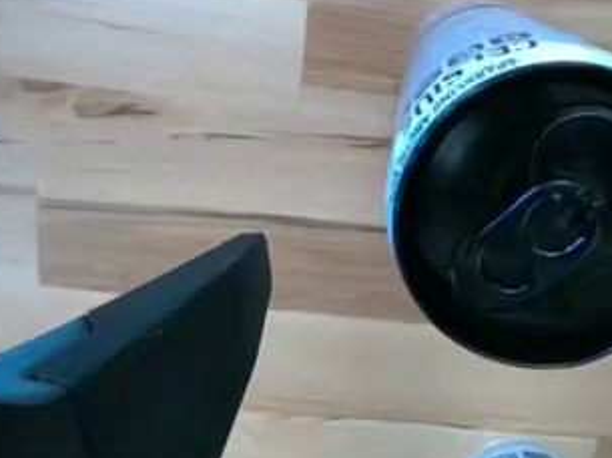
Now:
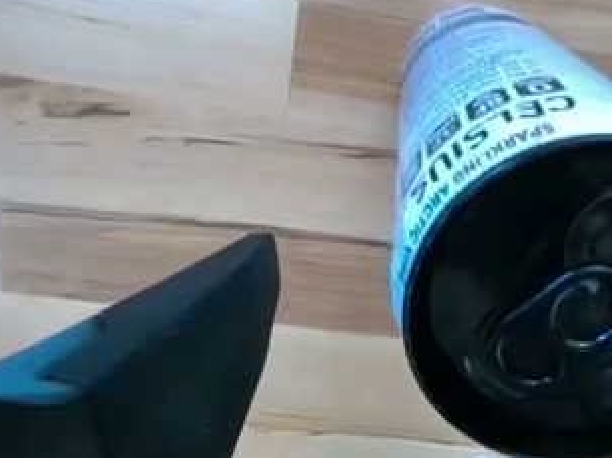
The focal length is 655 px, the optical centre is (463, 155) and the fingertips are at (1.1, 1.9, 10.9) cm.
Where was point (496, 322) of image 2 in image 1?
[475, 234]
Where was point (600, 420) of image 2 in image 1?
[573, 329]
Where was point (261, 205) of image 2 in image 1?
[279, 196]
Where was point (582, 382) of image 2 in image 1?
[555, 292]
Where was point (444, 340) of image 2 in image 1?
[430, 255]
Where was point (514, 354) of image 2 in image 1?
[492, 265]
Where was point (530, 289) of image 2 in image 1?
[503, 203]
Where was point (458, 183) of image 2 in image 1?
[436, 111]
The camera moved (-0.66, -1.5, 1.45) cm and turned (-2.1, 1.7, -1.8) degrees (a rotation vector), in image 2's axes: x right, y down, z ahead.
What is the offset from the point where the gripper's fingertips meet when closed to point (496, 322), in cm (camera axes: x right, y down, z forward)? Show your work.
Match in image 1: (475, 234)
Lens distortion: small
Without the rotation = (475, 234) rotated by (2.1, -1.7, 1.8) degrees = (453, 210)
Parallax in y = 210 - 322 = -112 px
Pixels from centre = 210 - 155 = 55 px
Depth = (focal length × move down - pixels from centre × move ahead) / parallax = (655 × (-1.5) - 55 × 1.45) / (-112) = (-982.5 - 79.75) / (-112) = -1062.25 / (-112) = 9.5 cm
Right of the camera = (x - centre x) × depth / focal length = (496 - 463) × 9.5 / 655 = 0.5 cm
Down from the camera = (y - centre y) × depth / focal length = (322 - 155) × 9.5 / 655 = 2.4 cm
Offset = (right, down, depth) - fingertips = (0.5, 2.4, 9.5) - (1.1, 1.9, 10.9) = (-0.6, 0.5, -1.4) cm
Would the fingertips close on that exact spot? yes
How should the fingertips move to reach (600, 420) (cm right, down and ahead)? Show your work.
Match in image 1: (573, 329)
Lens distortion: small
Without the rotation = (573, 329) rotated by (2.1, -1.7, 1.8) degrees = (547, 306)
Parallax in y = 306 - 420 = -114 px
Pixels from centre = 306 - 155 = 151 px
Depth = (focal length × move down - pixels from centre × move ahead) / parallax = (655 × (-1.5) - 151 × 1.45) / (-114) = (-982.5 - 218.95) / (-114) = -1201.45 / (-114) = 10.5 cm
Right of the camera = (x - centre x) × depth / focal length = (600 - 463) × 10.5 / 655 = 2.2 cm
Down from the camera = (y - centre y) × depth / focal length = (420 - 155) × 10.5 / 655 = 4.2 cm
Offset = (right, down, depth) - fingertips = (2.2, 4.2, 10.5) - (1.1, 1.9, 10.9) = (1.1, 2.3, -0.4) cm
Would the fingertips close on that exact spot? no
